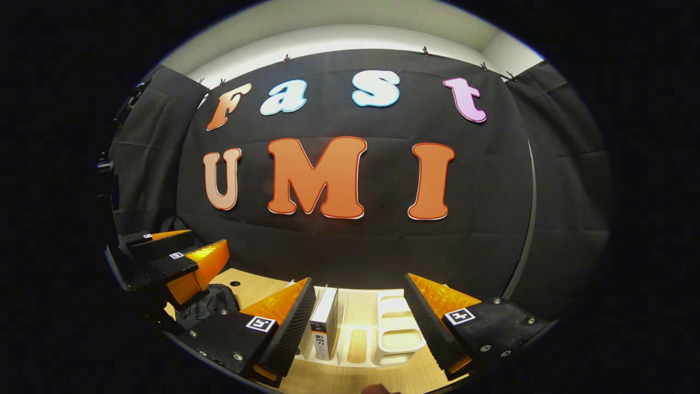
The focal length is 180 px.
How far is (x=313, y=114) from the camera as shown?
56.6 centimetres

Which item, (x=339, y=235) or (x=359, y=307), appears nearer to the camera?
(x=359, y=307)

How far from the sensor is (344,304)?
431mm

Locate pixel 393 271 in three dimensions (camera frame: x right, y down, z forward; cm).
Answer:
(17.4, 32.4, 65.5)

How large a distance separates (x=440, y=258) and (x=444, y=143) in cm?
51.4

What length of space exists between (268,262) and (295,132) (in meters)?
0.64

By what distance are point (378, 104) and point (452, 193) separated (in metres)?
0.46

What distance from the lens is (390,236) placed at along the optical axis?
618 mm

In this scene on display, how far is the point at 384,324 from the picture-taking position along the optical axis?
1.039ft

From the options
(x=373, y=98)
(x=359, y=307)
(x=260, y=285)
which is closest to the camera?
(x=359, y=307)

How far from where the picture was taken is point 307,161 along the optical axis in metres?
0.58

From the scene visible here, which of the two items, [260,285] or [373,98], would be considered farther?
[260,285]

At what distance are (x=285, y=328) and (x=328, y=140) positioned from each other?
0.59 m

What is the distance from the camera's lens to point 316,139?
1.877ft

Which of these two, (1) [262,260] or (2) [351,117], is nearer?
(2) [351,117]

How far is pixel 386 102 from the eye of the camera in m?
0.54

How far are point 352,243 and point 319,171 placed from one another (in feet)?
1.05

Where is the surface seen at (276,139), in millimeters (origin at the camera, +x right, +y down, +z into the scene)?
(-282, -267, 586)

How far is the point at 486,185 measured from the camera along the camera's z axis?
555 millimetres

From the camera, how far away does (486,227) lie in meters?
0.58

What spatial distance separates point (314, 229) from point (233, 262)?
561mm

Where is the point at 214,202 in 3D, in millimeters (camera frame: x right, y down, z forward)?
(-678, 6, 671)

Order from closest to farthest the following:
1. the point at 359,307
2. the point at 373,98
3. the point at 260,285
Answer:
the point at 359,307, the point at 373,98, the point at 260,285
